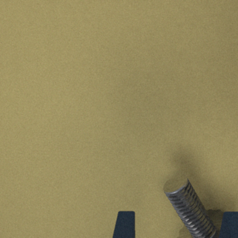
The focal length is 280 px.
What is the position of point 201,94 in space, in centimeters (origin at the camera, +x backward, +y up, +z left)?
(-14.9, 1.4, -4.5)

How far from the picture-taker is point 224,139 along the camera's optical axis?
0.157 meters

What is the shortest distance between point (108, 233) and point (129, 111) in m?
0.104

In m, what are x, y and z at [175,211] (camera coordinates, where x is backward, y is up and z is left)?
(-0.189, -0.063, -0.038)

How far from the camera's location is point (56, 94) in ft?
0.574

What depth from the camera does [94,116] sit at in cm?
17.4

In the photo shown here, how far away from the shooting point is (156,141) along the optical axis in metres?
0.170

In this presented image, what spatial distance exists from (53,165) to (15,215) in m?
0.065

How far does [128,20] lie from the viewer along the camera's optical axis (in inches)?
5.68

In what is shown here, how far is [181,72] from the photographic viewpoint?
0.148 metres

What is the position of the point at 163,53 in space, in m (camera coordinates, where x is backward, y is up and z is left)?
(-0.146, 0.035, -0.023)

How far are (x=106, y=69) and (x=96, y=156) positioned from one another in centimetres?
6.0

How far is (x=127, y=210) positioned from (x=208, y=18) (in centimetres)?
13.7

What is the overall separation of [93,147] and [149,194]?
0.161 ft

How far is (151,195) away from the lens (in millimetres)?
188

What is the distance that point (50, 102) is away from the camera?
17.8 centimetres

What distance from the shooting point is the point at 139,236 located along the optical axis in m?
0.207
